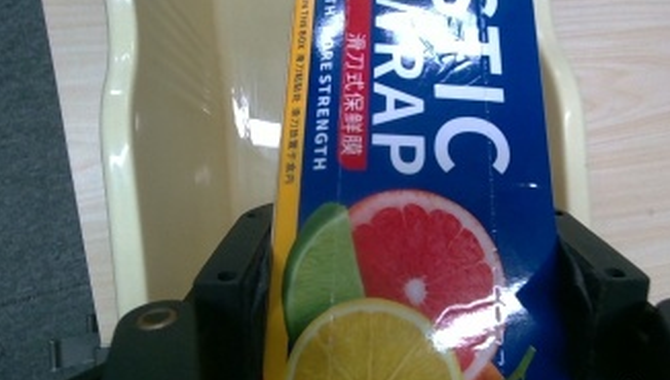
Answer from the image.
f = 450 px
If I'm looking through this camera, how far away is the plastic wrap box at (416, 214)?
About 85 mm
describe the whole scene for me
A glossy blue box with a yellow edge, white lettering and pictures of grapefruit, lime and a yellow citrus slice sits between two black gripper jaws. Behind it is a cream plastic bin on a pale wood-grain surface. Dark grey flooring shows along the left edge.
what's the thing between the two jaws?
a box of plastic wrap
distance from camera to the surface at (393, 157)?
About 89 mm
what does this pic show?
A gripper's black jaws are around a blue plastic wrap box with citrus fruit printed on it, above a cream plastic bin on a light wood surface.
